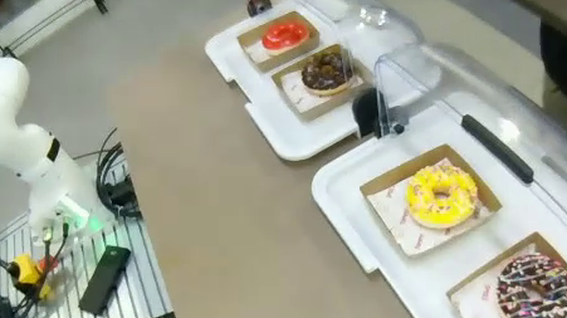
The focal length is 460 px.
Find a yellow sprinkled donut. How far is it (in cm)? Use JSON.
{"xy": [443, 192], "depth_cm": 58.0}
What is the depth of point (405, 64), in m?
0.49
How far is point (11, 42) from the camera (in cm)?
352.0
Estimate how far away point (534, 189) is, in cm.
35.3
